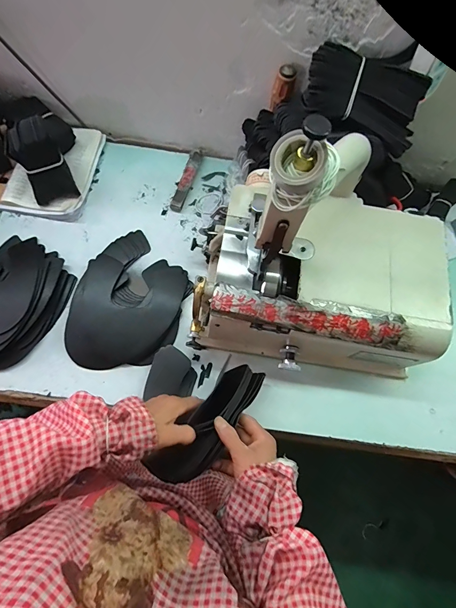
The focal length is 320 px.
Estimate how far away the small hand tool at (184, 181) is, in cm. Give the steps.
Opposite edges: (199, 150), (173, 211)
Real size parallel to the image plane ≈ 13.7 cm
Size in the image = √((199 − 173)² + (211 − 150)²) = 66 px
Distance from the camera = focal length × real size ÷ size in the image = 320 × 13.7 ÷ 66 = 66.4 cm
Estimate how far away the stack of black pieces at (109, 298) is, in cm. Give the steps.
Opposite edges: (136, 230), (136, 365)
Real size parallel to the image plane ≈ 24.6 cm
Size in the image = 365 − 230 = 135 px
Distance from the camera = focal length × real size ÷ size in the image = 320 × 24.6 ÷ 135 = 58.3 cm
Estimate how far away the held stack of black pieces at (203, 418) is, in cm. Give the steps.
Opposite edges: (259, 372), (163, 482)
Real size parallel to the image plane ≈ 20.6 cm
Size in the image = √((259 − 163)² + (482 − 372)²) = 146 px
Distance from the camera = focal length × real size ÷ size in the image = 320 × 20.6 ÷ 146 = 45.2 cm
